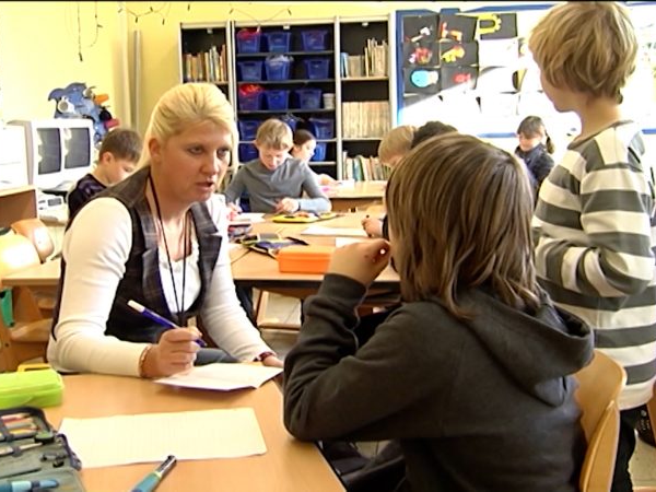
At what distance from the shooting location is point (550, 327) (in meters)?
1.05

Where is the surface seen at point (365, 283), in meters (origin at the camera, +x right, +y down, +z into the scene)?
(0.06, 0.06, 1.23)

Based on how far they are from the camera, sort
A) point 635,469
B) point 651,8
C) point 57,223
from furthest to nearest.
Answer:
point 651,8 → point 57,223 → point 635,469

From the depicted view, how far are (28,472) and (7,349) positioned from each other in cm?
196

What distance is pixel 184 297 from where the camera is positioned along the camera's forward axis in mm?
1831

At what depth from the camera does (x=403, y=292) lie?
113 cm

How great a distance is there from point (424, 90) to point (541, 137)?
5.17ft

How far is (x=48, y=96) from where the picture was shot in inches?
211

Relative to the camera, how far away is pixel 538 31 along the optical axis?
161 cm

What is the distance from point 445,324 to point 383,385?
0.11 m

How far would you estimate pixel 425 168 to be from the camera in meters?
1.08

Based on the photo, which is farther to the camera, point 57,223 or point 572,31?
point 57,223

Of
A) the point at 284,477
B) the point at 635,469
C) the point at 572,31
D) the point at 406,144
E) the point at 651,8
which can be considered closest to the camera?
the point at 284,477

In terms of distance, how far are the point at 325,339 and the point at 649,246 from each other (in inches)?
28.2

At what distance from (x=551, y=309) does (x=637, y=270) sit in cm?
45

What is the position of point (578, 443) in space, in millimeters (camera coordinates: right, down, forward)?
(356, 280, 1157)

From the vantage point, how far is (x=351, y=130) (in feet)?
22.8

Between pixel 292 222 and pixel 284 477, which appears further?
pixel 292 222

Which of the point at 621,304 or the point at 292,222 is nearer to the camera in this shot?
the point at 621,304

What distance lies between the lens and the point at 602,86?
5.17ft

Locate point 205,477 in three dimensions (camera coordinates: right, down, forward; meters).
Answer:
(-0.16, 0.29, 1.02)

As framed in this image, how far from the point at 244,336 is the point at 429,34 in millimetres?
5507

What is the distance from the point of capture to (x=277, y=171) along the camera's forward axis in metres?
4.67
